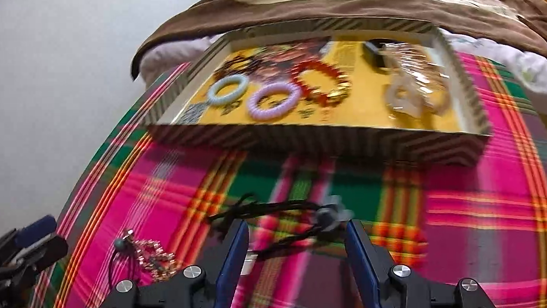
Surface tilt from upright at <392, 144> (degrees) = 3 degrees
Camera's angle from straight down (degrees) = 44 degrees
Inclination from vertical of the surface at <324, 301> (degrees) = 90 degrees
